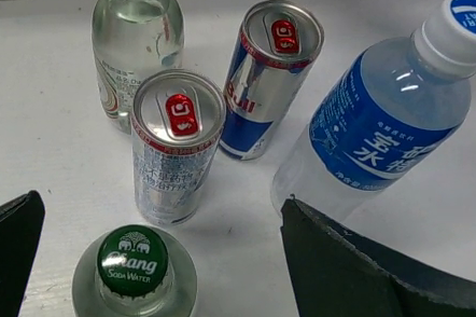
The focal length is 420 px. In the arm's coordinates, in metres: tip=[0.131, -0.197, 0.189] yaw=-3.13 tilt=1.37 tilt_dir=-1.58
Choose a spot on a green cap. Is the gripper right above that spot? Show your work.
Green cap: at (131, 256)
Where the gripper would land: (157, 222)
Error right in the image ≈ -0.009 m
Error up in the image ≈ -0.014 m
Image right, in the arm's axes = (cos(yaw), sin(yaw)) = (cos(-3.13), sin(-3.13)) = (-1.000, -0.012)
Image up, in the arm's axes = (-sin(yaw), cos(yaw)) = (0.012, -1.000)
Move = error right × image right + error up × image up = -0.009 × (-1.000, -0.012) + (-0.014) × (0.012, -1.000) = (0.009, 0.014) m
New position = tip + move = (0.131, -0.197) + (0.009, 0.014) = (0.140, -0.183) m
Distance to move = √(0.009² + 0.014²) = 0.017 m
Lined up (within 0.02 m)? 0.017 < 0.02, so yes
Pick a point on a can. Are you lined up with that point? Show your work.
Can: at (280, 40)
Where the gripper would land: (157, 222)
Error right in the image ≈ 0.073 m
Error up in the image ≈ 0.131 m
Image right, in the arm's axes = (cos(yaw), sin(yaw)) = (cos(-3.13), sin(-3.13)) = (-1.000, -0.012)
Image up, in the arm's axes = (-sin(yaw), cos(yaw)) = (0.012, -1.000)
Move = error right × image right + error up × image up = 0.073 × (-1.000, -0.012) + 0.131 × (0.012, -1.000) = (-0.071, -0.132) m
New position = tip + move = (0.131, -0.197) + (-0.071, -0.132) = (0.060, -0.329) m
Distance to move = √((-0.071)² + (-0.132)²) = 0.150 m
Lined up (within 0.02 m)? 0.150 ≥ 0.02, so no
